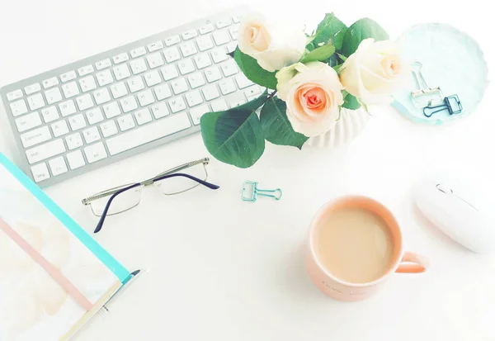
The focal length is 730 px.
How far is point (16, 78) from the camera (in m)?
0.83
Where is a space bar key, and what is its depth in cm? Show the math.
Position in the image: (148, 133)
Edges: (108, 148), (188, 119)
Span in pixels = √((188 − 108)² + (148 − 119)²) = 85 px
Actual span ≈ 9.2 cm
Depth = focal length × actual span / span in pixels = 730 × 9.2 / 85 = 79.0 cm
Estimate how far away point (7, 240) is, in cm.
73.2
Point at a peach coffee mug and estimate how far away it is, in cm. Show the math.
Position in the image: (359, 288)
Edges: (306, 265), (402, 242)
Span in pixels = √((402 − 306)² + (265 − 242)²) = 99 px
Actual span ≈ 9.3 cm
Depth = focal length × actual span / span in pixels = 730 × 9.3 / 99 = 68.6 cm
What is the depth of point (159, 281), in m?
0.74
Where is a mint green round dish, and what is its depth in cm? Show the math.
Position in the image: (443, 69)
Edges: (438, 23), (449, 121)
Span in pixels = √((449 − 438)² + (121 − 23)²) = 99 px
Actual span ≈ 11.1 cm
Depth = focal length × actual span / span in pixels = 730 × 11.1 / 99 = 81.8 cm
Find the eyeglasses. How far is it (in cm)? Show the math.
Position in the image: (135, 189)
Edges: (91, 209), (206, 171)
Span in pixels = √((206 − 91)² + (209 − 171)²) = 121 px
Actual span ≈ 12.9 cm
Depth = focal length × actual span / span in pixels = 730 × 12.9 / 121 = 77.8 cm
